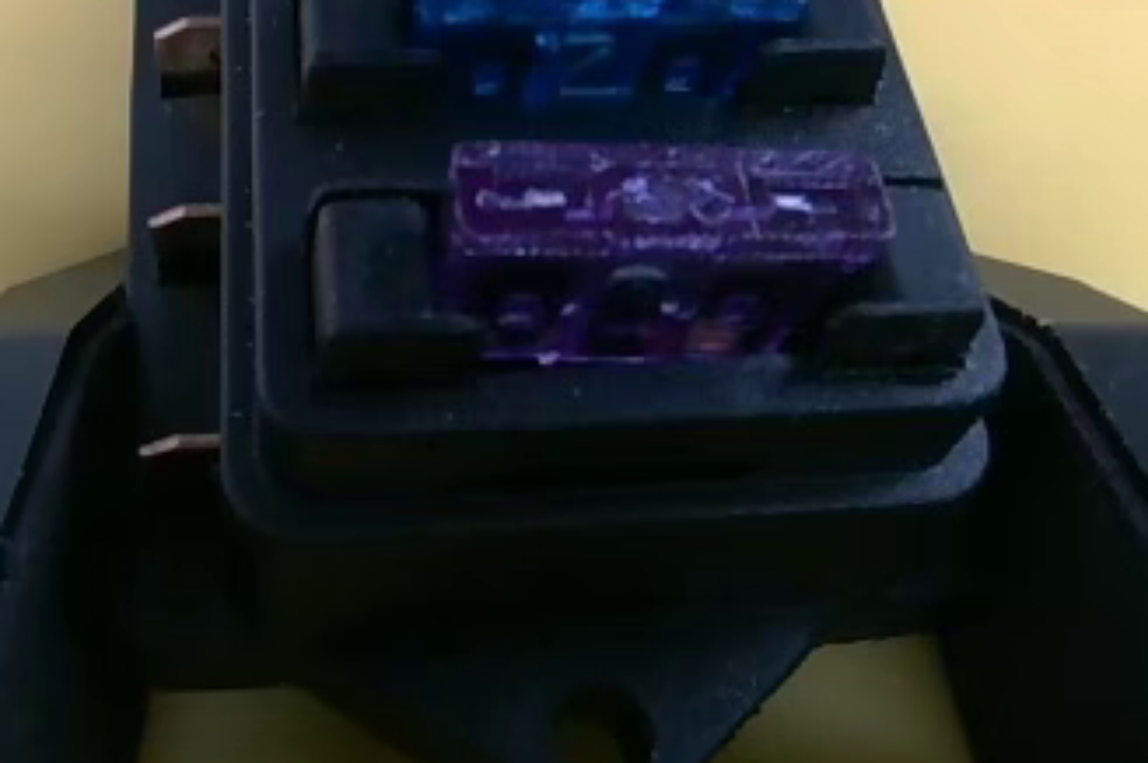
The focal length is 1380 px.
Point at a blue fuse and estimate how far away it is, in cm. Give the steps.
Location: (575, 12)
Edges: (417, 13), (802, 17)
Apparent size = sqrt((802 - 417)^2 + (17 - 13)^2) = 385 px
Actual size ≈ 2.2 cm
Depth = focal length * actual size / apparent size = 1380 * 2.2 / 385 = 7.9 cm
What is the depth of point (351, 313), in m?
0.065
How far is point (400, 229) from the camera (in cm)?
6.9
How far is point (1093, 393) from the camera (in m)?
0.071
